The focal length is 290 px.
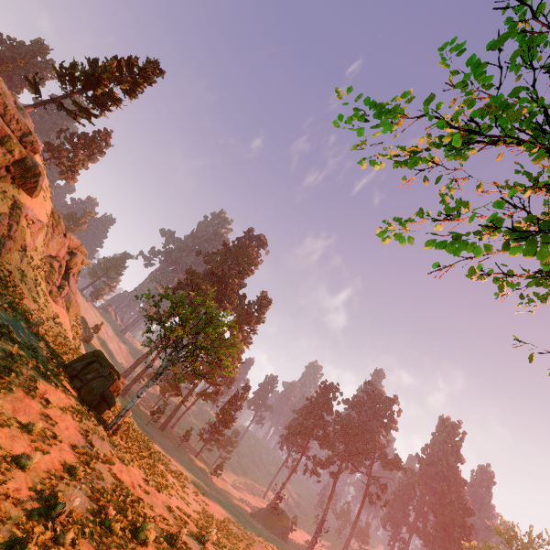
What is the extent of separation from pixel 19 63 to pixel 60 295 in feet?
227

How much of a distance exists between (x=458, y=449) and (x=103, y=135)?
350 ft

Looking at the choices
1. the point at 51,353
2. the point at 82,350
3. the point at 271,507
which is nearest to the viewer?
the point at 51,353

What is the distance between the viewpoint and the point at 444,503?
6561 cm

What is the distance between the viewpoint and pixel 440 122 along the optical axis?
3909mm

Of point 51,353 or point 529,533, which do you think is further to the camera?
point 529,533

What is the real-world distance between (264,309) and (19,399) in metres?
53.0

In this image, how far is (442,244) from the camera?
5.02m

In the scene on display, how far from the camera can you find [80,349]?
32.0 meters

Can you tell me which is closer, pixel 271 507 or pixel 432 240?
pixel 432 240

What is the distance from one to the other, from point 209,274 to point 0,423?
154ft

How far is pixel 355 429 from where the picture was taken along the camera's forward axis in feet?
198

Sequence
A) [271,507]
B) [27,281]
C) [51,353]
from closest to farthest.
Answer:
[51,353] < [27,281] < [271,507]

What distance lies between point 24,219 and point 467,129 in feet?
91.9

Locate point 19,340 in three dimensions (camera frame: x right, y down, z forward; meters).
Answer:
(-12.50, 3.25, 14.50)

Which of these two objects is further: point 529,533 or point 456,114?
point 529,533

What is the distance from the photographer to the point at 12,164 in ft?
66.2

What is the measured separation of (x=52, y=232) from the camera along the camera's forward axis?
90.6 feet

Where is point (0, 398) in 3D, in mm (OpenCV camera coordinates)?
(-10174, 4602, 10954)

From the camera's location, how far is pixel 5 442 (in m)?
9.12

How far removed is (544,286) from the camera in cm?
781

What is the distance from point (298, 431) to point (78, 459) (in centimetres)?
6094

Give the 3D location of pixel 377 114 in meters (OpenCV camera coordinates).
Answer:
(1.44, -2.24, 4.12)
